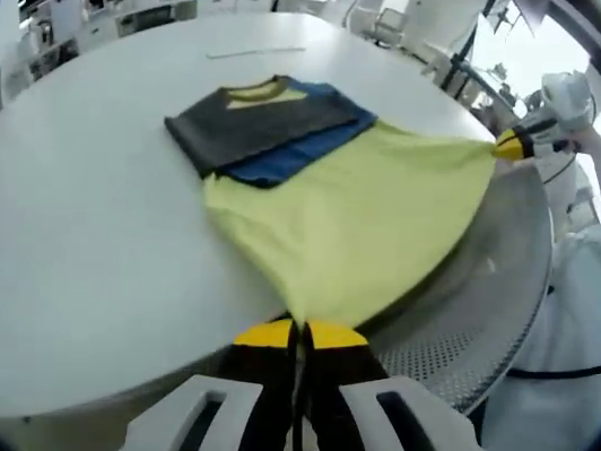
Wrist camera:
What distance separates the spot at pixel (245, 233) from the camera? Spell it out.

Two hundred thirty millimetres.

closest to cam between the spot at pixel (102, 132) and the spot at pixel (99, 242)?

The spot at pixel (99, 242).

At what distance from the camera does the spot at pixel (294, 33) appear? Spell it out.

Six hundred seventy-four millimetres.

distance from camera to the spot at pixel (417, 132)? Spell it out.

Four hundred thirty-two millimetres.

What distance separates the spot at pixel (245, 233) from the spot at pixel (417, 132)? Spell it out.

Four hundred thirteen millimetres.

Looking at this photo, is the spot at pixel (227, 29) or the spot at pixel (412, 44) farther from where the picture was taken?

The spot at pixel (412, 44).

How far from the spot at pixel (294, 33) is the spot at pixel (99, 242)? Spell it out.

Eight hundred ninety millimetres.

